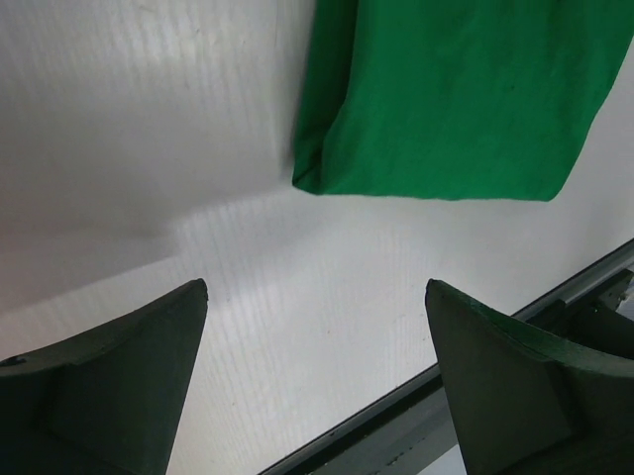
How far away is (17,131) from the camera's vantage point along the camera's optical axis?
0.391 feet

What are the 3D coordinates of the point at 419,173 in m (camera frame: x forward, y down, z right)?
(0.197, -0.036, 0.052)

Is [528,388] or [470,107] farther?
[470,107]

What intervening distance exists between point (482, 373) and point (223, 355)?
0.144 meters

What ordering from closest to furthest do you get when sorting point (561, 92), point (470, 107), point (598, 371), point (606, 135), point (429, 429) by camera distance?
point (598, 371) < point (470, 107) < point (561, 92) < point (606, 135) < point (429, 429)

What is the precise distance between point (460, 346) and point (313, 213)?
0.102 meters

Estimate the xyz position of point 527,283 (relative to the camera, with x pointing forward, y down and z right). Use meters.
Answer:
(0.358, 0.036, 0.195)

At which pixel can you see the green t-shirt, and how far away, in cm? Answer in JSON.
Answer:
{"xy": [456, 99], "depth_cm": 18.8}

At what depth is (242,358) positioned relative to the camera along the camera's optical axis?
0.213 m

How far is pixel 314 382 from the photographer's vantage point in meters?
0.257

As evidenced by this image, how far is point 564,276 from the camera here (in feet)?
1.308

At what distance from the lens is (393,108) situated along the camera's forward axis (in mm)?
167

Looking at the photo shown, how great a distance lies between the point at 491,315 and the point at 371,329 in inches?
6.39

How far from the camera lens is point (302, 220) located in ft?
0.627

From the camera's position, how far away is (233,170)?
16.2 cm

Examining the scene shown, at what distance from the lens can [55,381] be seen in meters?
0.065

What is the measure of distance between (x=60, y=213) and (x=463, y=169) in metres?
0.190

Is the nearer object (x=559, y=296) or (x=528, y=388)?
(x=528, y=388)
